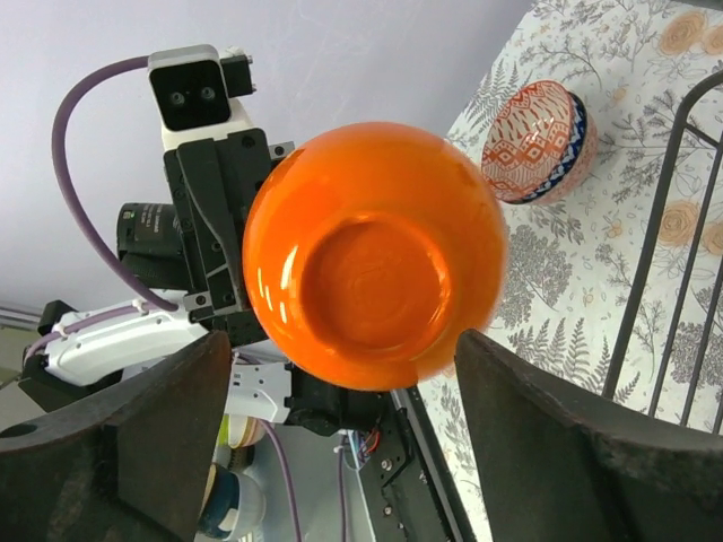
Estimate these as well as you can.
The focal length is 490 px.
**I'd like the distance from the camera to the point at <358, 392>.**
Depth: 65 cm.

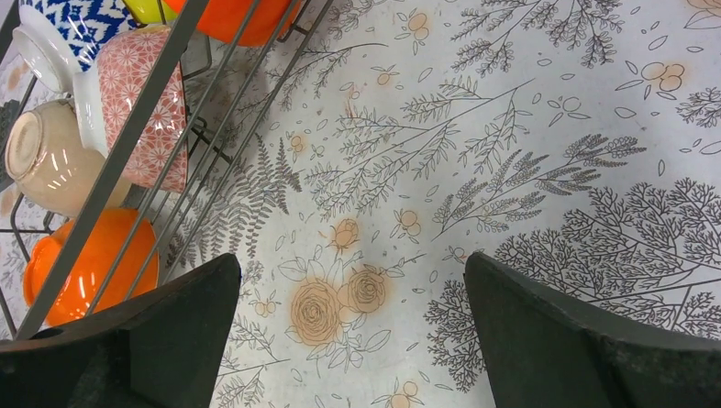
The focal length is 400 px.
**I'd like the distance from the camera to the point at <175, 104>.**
Depth: 23 cm.

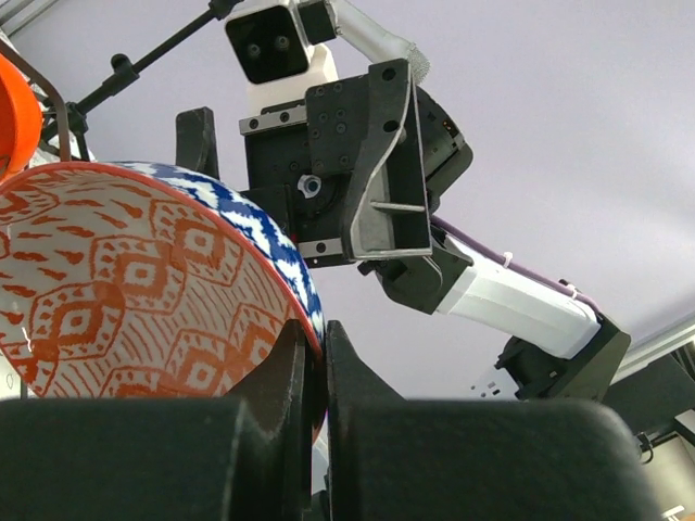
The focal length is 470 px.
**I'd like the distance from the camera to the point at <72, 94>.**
Depth: 70 cm.

